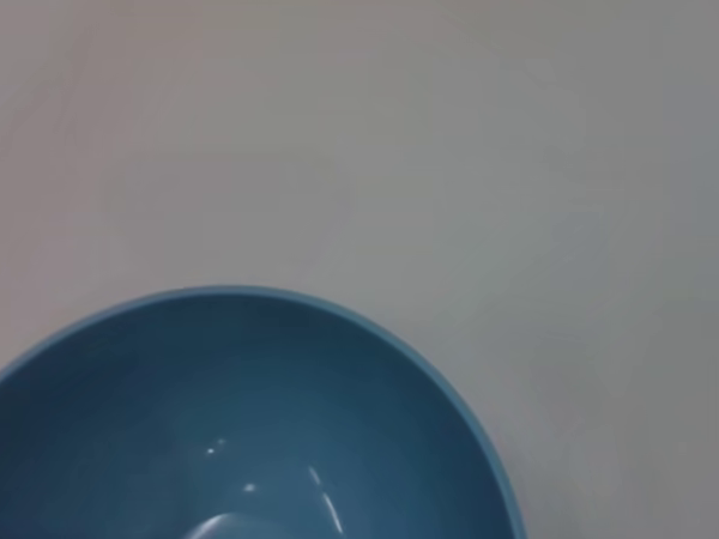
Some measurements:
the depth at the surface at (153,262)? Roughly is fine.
The surface at (153,262) sits about 0.31 metres away.
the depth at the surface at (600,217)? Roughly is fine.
The surface at (600,217) sits about 0.31 metres away.
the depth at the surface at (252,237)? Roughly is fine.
The surface at (252,237) sits about 0.31 metres away.
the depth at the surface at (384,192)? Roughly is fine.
The surface at (384,192) sits about 0.32 metres away.
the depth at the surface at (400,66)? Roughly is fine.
The surface at (400,66) sits about 0.37 metres away.
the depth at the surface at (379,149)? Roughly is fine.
The surface at (379,149) sits about 0.34 metres away.
